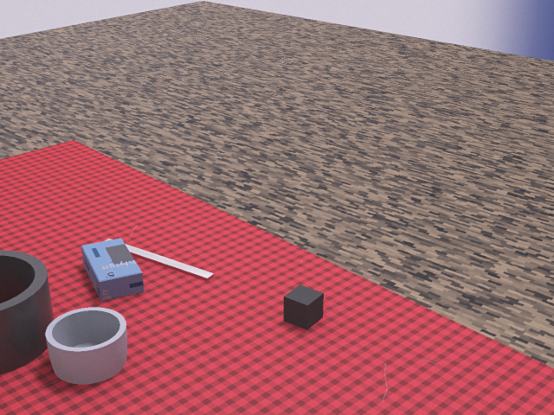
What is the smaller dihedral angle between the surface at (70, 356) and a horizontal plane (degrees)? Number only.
89

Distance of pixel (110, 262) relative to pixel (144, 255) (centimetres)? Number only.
4.8

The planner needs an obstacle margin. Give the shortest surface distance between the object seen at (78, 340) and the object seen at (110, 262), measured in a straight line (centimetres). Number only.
5.2

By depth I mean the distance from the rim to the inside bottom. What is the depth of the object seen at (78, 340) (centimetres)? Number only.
2.5

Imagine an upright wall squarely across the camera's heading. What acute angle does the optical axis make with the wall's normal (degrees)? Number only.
25

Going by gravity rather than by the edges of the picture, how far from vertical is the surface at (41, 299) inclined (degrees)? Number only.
0

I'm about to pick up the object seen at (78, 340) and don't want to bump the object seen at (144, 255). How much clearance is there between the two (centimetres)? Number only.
10.5

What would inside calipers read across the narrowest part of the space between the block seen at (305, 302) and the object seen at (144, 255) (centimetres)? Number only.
8.3

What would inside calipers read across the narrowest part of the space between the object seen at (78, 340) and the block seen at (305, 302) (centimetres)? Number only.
11.6

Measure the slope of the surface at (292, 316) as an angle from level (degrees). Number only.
90

